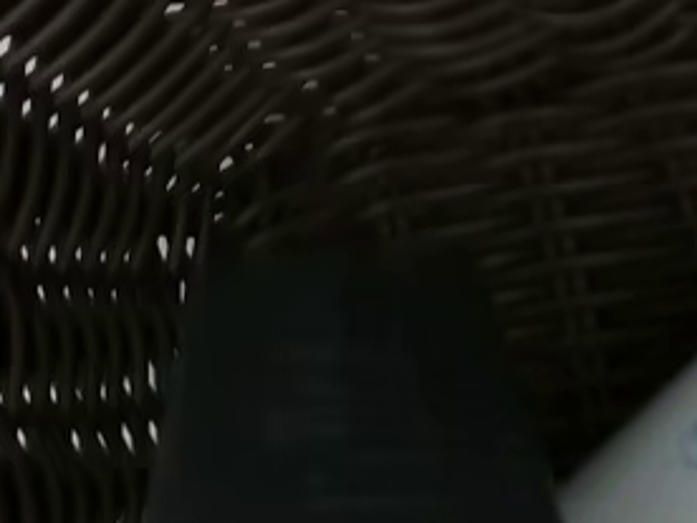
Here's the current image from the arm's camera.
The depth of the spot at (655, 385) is 25 cm.
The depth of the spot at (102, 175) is 24 cm.
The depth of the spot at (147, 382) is 25 cm.
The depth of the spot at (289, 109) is 25 cm.
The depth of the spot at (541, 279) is 25 cm.
